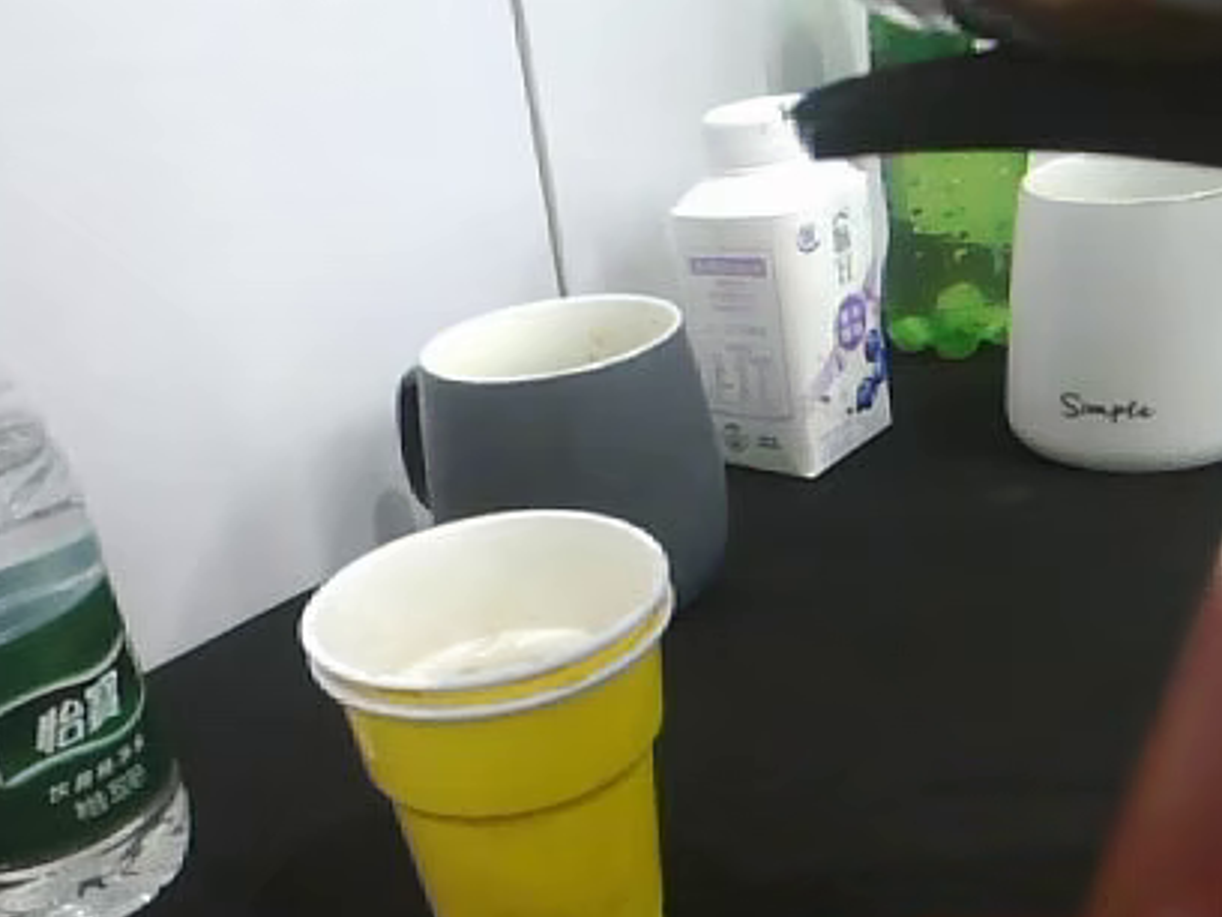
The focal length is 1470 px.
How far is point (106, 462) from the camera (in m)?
0.451
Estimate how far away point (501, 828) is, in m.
0.281
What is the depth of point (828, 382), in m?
0.520
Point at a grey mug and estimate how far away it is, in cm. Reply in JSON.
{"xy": [564, 442], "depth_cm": 41.5}
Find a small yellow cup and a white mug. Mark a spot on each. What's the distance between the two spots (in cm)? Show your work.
Small yellow cup: at (504, 744), depth ≈ 27.0 cm
White mug: at (1154, 304), depth ≈ 46.3 cm
Gap across the image ≈ 23.1 cm
Depth gap = 46.3 - 27.0 = 19.3 cm
Distance = √(gap across the image² + depth gap²) = √(23.1² + 19.3²) = 30.1 cm
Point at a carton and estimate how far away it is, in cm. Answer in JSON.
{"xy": [783, 304], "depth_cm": 50.6}
